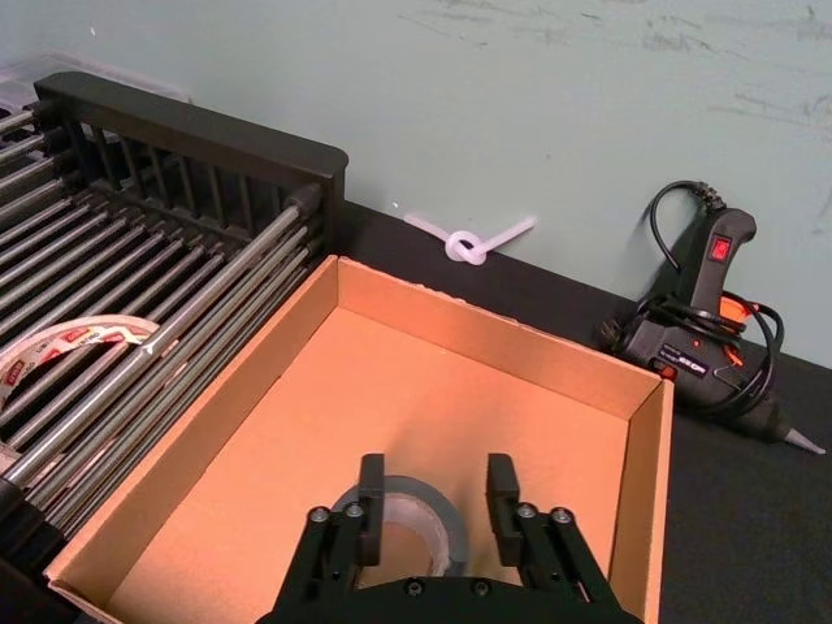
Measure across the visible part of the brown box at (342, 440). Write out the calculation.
Real size ≈ 22.1 cm
Opposite edges: (163, 440), (668, 440)
Apparent size = 668 - 163 = 505 px
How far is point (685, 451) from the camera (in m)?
0.277
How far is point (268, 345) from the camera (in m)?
0.258
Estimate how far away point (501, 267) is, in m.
0.372
